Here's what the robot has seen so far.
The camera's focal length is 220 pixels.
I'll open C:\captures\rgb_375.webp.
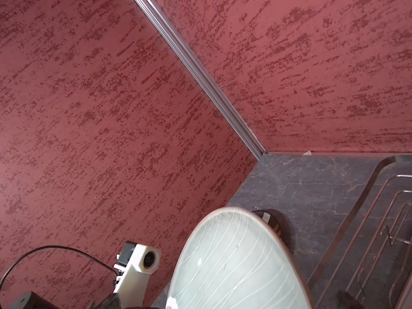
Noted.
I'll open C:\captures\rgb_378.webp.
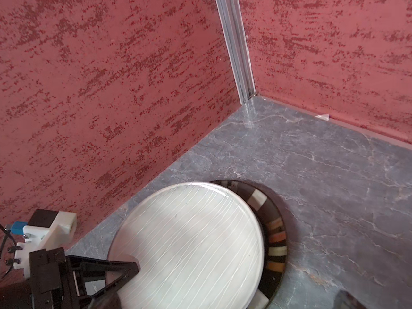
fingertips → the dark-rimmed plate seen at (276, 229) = 8.9 inches
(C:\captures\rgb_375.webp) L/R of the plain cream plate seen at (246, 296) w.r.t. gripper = right
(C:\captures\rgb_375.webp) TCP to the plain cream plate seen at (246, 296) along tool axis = 1.9 inches
